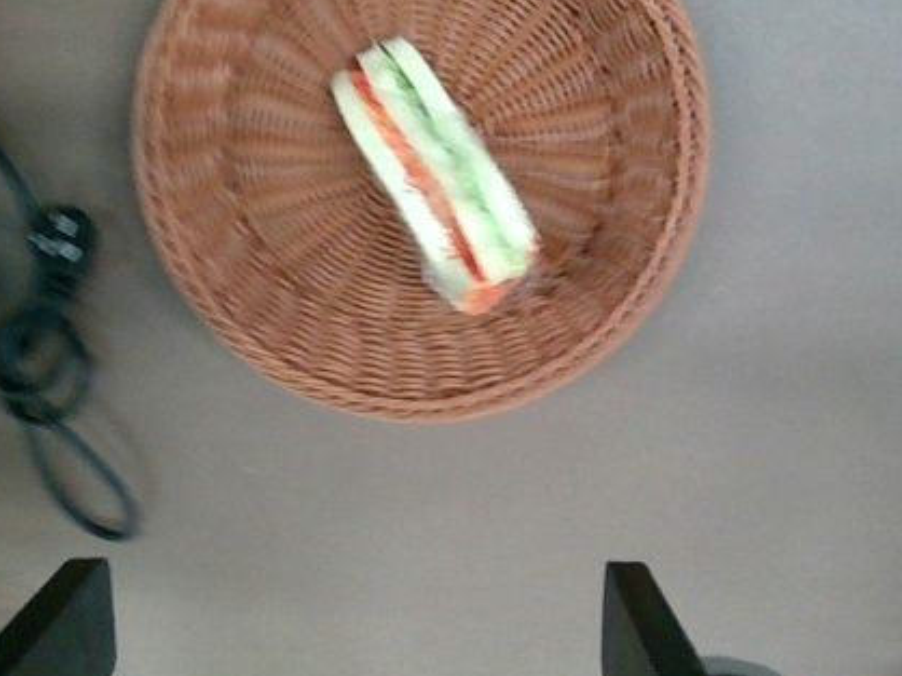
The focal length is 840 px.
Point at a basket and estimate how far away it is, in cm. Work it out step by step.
Position in the image: (272, 35)
Endpoints: (132, 133), (708, 133)
Apparent size = 708 − 132 = 576 px
Real size ≈ 29.1 cm
Depth = focal length × real size / apparent size = 840 × 29.1 / 576 = 42.4 cm
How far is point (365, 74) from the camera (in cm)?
42.8
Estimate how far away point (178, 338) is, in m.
0.514
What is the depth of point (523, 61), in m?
0.446
